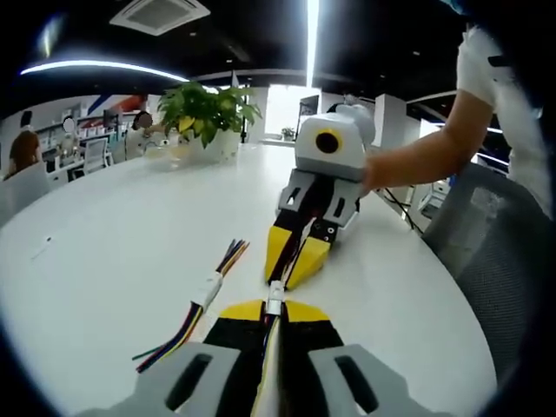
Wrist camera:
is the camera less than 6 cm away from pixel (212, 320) no
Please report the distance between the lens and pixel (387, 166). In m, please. 0.237 m
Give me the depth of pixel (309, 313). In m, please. 0.086 m
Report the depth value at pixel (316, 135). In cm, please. 16.5 cm
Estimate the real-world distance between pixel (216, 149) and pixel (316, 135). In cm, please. 50.4 cm
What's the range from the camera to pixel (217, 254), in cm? 17.5 cm
